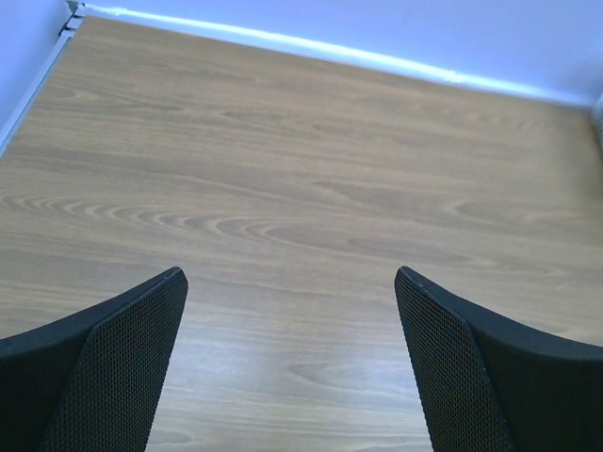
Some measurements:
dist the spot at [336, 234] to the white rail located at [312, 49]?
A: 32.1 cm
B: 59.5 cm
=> A
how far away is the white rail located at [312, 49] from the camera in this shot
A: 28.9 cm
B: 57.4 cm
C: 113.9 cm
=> B
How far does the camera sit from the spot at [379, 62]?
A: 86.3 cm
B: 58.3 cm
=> B
